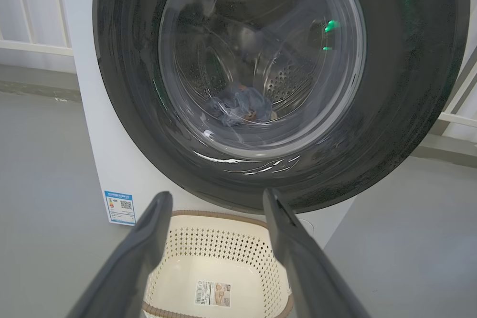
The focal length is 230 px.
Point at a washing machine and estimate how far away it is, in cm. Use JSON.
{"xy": [258, 64], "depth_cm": 40.3}
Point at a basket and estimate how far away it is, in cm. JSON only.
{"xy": [217, 259], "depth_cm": 57.3}
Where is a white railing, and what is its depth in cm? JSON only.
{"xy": [41, 49], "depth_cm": 108.8}
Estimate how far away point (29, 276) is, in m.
0.473
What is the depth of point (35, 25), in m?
1.040
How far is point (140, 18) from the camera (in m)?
0.342
